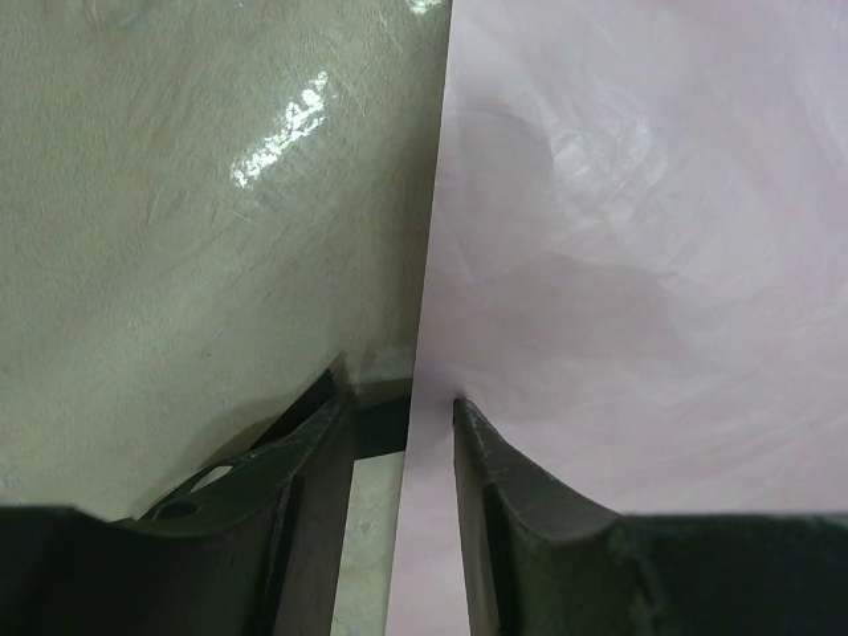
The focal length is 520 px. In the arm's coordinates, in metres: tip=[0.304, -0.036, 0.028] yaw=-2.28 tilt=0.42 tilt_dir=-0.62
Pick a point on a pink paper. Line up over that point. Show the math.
Pink paper: at (637, 294)
Spot straight below the gripper: (408, 378)
Offset right in the image ≈ 0.067 m
Offset up in the image ≈ 0.030 m
Image right, in the arm's axes = (cos(yaw), sin(yaw)) = (cos(-2.28), sin(-2.28)) = (-0.651, -0.759)
Image up, in the arm's axes = (-sin(yaw), cos(yaw)) = (0.759, -0.651)
Move = offset right * image right + offset up * image up = 0.067 * (-0.651, -0.759) + 0.030 * (0.759, -0.651) = (-0.021, -0.070) m
New position = tip + move = (0.304, -0.036) + (-0.021, -0.070) = (0.283, -0.106) m
Length of the move = sqrt((-0.021)^2 + (-0.070)^2) = 0.073 m
Lined up to begin with (within 0.02 m)? 0.073 >= 0.02, so no
